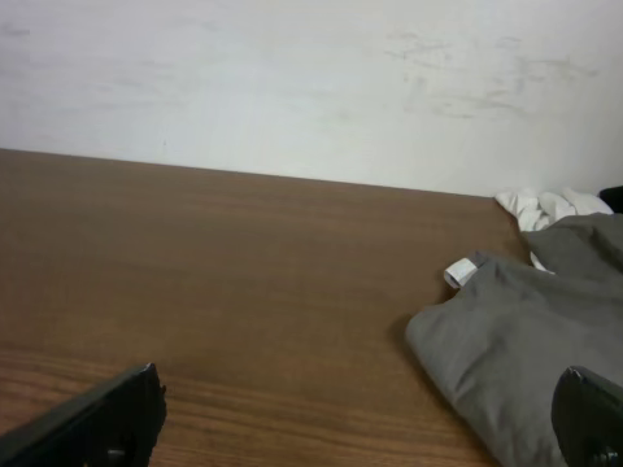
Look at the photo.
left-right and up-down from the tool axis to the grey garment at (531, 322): right 123 mm, then down 113 mm
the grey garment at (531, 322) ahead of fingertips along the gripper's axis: 177 mm
